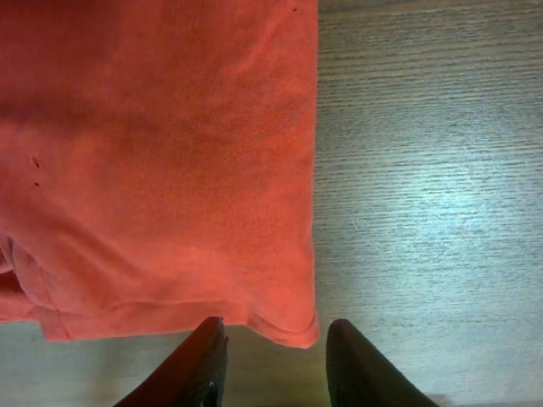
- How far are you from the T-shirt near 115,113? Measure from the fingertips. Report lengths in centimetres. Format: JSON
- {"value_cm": 11.6}
